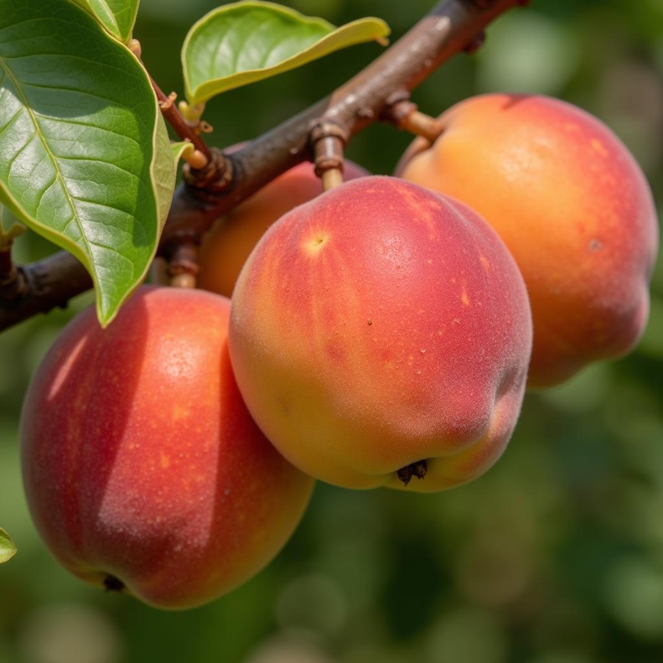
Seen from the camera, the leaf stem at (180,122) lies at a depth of 321 mm.
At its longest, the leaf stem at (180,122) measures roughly 23 mm.
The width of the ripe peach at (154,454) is 70 mm.
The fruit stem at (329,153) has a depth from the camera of 339 mm.
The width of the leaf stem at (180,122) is 3 mm.
